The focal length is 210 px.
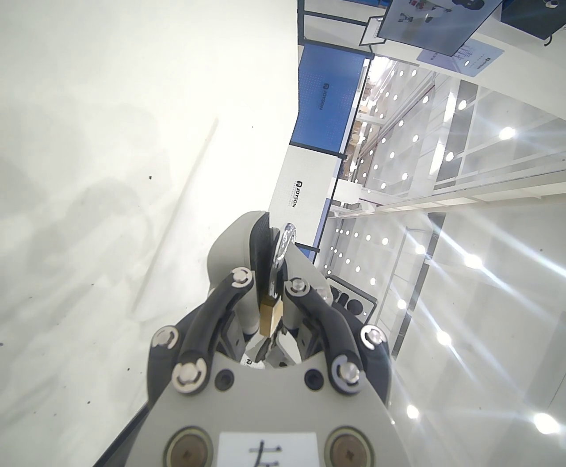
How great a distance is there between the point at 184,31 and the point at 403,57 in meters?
3.68

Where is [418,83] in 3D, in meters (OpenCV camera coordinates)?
(4.075, -4.265, 5.684)

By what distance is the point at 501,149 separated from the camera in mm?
4173

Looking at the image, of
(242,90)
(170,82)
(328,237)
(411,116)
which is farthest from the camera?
(328,237)

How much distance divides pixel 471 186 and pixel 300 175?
15.316 ft

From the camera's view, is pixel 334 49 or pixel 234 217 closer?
pixel 234 217

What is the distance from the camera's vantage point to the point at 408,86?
19.729 feet

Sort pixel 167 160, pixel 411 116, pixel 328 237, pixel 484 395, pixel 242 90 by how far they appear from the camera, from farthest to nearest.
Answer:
pixel 328 237
pixel 411 116
pixel 484 395
pixel 242 90
pixel 167 160

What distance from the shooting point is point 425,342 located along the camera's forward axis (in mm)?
5379

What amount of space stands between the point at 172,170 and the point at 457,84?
7771 mm

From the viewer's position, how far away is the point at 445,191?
17.152 ft

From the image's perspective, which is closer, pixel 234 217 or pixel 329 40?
pixel 234 217

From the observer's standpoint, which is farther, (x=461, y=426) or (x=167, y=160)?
(x=461, y=426)

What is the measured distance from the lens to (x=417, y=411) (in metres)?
5.11

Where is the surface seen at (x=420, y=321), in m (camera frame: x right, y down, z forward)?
(4.000, 2.420, 5.634)

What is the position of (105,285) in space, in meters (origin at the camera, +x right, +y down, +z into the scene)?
(-0.113, 0.035, 0.135)

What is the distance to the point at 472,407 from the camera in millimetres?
4018

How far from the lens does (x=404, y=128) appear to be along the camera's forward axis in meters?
6.42

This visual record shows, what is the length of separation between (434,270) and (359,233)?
10.195 ft

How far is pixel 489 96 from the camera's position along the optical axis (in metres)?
4.42

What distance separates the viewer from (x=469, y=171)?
4807 millimetres

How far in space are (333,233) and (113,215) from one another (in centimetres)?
863.1

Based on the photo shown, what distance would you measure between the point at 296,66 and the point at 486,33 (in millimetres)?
3059
